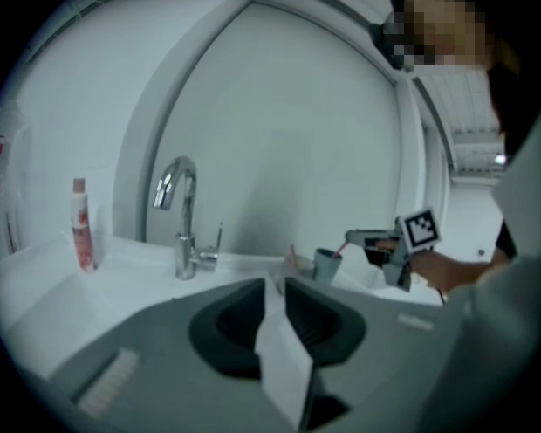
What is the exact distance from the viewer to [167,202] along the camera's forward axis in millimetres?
130

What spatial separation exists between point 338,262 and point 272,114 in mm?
585

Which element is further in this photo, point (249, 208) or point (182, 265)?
point (249, 208)

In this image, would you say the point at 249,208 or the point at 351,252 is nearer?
the point at 249,208

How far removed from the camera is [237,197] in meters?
0.475

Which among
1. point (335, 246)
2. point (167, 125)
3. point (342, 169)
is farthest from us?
point (335, 246)

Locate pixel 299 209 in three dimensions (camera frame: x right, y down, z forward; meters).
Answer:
(0.126, -0.028, 0.559)

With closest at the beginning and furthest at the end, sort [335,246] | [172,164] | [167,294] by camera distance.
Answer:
[172,164] < [167,294] < [335,246]

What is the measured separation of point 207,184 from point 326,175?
1.695 ft

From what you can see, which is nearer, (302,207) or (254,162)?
(254,162)

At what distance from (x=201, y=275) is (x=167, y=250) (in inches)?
4.56

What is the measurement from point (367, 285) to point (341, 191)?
85.8 cm

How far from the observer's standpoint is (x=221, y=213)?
0.466 m

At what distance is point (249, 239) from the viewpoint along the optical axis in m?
0.512

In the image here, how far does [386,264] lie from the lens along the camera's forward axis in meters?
0.206

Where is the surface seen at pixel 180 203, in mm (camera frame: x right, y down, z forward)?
(-322, -44, 417)

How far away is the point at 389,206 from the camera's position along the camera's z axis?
0.793 m

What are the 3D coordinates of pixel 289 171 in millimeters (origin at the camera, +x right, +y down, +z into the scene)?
(77, -184, 518)

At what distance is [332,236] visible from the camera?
25.16 inches

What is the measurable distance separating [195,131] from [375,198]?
1.032 meters

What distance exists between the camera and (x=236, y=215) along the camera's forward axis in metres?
0.483

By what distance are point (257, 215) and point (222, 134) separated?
33.3 cm

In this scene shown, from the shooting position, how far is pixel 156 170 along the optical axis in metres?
0.373
